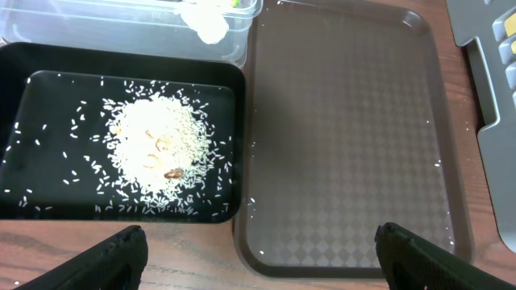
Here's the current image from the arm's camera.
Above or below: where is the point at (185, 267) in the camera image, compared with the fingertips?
below

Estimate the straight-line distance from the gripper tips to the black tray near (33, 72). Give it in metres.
0.372 m

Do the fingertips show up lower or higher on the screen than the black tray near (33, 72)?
lower

